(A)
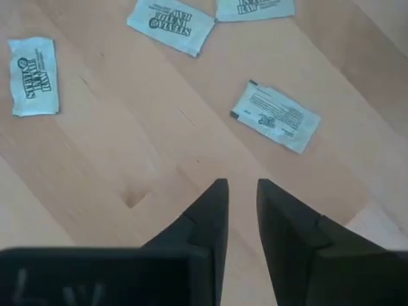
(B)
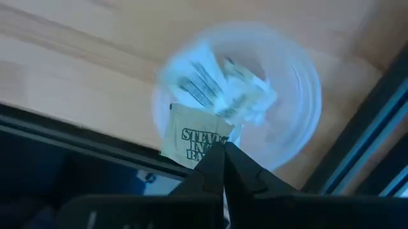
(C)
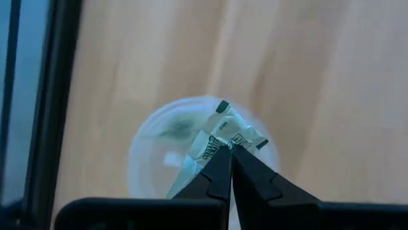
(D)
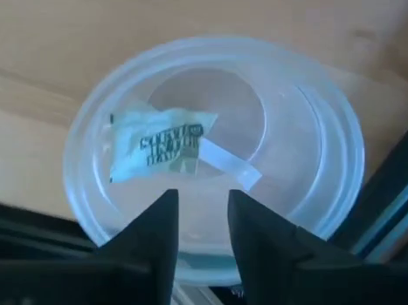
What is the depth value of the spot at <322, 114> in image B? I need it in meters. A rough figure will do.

0.18m.

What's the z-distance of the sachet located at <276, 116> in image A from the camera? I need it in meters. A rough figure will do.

0.21m.

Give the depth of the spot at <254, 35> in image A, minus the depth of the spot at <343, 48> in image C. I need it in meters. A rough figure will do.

0.04m.

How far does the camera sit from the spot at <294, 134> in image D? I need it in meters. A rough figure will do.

0.15m.

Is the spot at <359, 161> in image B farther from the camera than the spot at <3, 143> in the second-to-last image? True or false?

False.

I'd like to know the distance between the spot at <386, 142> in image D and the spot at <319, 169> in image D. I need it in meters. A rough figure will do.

0.04m.

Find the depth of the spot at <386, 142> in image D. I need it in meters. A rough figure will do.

0.15m.

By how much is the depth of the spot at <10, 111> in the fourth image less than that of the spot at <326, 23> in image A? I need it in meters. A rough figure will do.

0.08m.

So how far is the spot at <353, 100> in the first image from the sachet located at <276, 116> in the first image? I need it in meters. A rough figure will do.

0.06m.

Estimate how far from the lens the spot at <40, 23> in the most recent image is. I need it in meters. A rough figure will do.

0.12m.

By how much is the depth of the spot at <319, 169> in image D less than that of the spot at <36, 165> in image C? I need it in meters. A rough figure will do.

0.08m.

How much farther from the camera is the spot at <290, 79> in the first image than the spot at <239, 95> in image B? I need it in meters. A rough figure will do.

0.05m.

